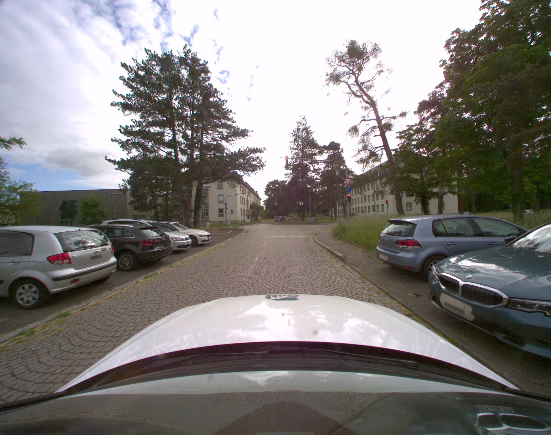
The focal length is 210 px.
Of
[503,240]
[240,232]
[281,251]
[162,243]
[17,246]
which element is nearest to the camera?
[503,240]

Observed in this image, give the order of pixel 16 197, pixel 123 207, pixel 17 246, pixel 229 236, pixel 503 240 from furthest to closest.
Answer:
pixel 123 207, pixel 16 197, pixel 229 236, pixel 17 246, pixel 503 240

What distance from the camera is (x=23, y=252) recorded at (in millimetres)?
3896

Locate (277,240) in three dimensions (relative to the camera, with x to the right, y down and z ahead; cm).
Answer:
(-13, 156, 1320)

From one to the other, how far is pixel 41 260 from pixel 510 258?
7.53m

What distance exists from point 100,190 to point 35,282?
213ft

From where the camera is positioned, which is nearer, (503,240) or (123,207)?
(503,240)

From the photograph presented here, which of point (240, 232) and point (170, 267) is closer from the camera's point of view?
point (170, 267)

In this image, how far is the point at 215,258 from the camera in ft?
26.8

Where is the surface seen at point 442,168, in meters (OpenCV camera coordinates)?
(16.01, -4.67, 20.21)

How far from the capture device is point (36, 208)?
3259 cm

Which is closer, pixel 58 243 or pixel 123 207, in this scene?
pixel 58 243

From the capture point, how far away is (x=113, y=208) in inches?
2092

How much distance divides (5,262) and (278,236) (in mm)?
13495

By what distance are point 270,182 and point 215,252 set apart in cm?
5477

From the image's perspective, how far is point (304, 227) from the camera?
28.4 metres

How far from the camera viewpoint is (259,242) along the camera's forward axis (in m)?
13.0

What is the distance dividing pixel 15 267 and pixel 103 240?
144 cm

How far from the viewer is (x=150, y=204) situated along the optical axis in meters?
44.8

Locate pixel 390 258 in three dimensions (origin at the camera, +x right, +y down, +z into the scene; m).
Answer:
(2.72, 1.03, 5.06)

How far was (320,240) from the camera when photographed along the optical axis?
12353 millimetres

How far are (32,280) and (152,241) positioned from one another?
118 inches

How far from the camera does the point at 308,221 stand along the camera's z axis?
135 feet
